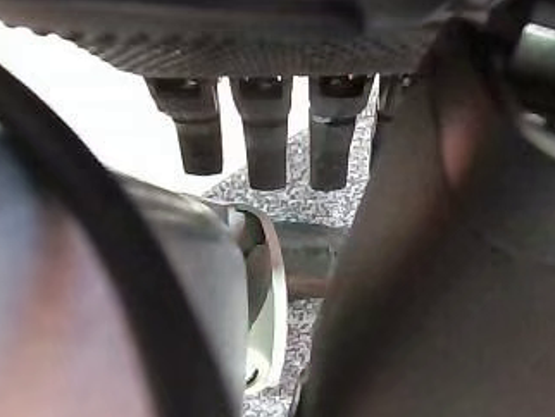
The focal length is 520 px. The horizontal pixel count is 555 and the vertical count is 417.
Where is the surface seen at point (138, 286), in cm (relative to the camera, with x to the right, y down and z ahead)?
(-2.2, 1.3, 8.5)

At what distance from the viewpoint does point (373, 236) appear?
0.075m

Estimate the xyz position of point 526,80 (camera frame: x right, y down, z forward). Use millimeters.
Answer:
(27, -14, 56)

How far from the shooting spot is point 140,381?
7.9cm

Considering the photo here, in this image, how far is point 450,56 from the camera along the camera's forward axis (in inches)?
2.43

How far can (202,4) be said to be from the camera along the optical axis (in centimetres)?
6.4

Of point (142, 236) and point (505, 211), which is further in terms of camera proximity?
point (142, 236)

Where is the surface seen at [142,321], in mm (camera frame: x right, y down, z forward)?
(-21, 18, 83)

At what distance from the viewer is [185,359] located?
0.281ft

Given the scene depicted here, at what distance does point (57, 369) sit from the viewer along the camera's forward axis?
0.241 feet

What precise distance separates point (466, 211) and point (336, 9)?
28 millimetres

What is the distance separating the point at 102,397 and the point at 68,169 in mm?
36

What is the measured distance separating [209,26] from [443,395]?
0.059 metres

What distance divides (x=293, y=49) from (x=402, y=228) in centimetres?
3.0

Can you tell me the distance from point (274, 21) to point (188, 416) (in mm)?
59

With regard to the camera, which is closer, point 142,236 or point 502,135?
point 502,135

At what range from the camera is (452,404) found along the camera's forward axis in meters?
0.071

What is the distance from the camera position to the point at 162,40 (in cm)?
7.5

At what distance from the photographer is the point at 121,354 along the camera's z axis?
0.260ft

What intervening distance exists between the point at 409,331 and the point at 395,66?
0.038 meters
